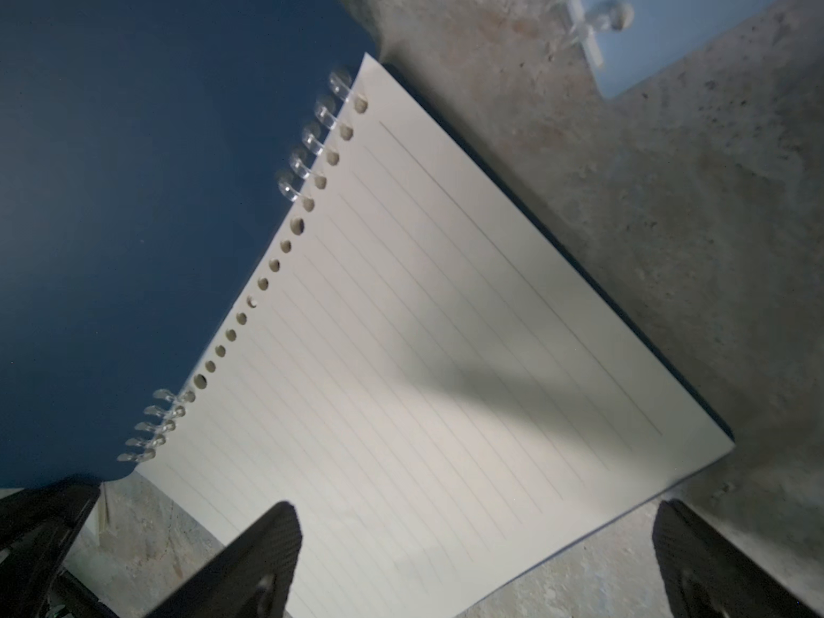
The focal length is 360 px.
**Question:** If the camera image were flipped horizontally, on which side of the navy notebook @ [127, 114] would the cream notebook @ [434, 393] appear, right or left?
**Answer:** left

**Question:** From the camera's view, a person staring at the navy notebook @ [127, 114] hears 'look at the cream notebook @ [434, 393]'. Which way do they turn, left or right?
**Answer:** right

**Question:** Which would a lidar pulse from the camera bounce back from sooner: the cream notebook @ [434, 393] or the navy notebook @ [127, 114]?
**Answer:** the navy notebook

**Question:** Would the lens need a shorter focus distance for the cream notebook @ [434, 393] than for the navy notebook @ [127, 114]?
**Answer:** no

